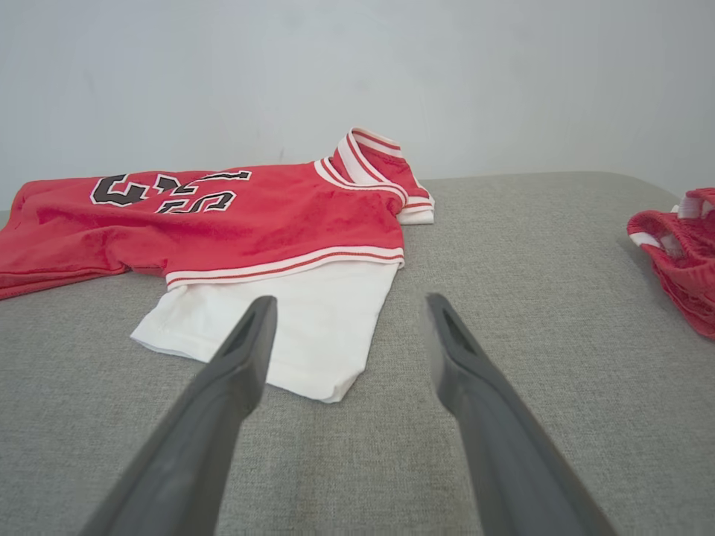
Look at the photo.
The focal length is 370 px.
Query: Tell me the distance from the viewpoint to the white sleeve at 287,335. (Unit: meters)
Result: 0.214 meters
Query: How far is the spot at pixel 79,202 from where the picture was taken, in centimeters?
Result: 33.5 centimeters
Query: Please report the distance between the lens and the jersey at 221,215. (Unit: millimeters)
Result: 297 millimeters
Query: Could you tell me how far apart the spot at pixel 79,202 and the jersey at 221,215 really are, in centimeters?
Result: 15.2 centimeters
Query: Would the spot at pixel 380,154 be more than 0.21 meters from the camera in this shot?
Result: Yes
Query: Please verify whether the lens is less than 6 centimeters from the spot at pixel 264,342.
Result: No
